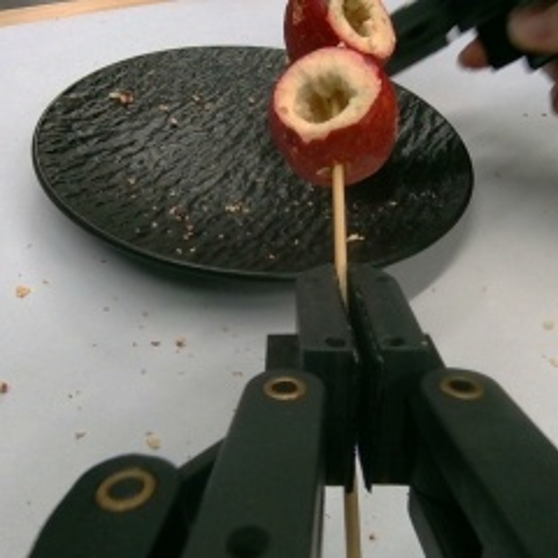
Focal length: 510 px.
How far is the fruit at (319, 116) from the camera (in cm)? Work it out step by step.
Physical size ≈ 2.7 cm
Endpoints: (268, 116), (396, 116)
Apparent size = 396 − 268 = 128 px
Depth = focal length × physical size / apparent size = 510 × 2.7 / 128 = 10.8 cm
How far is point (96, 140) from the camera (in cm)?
24.0
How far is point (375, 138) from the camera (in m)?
0.104
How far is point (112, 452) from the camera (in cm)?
15.1
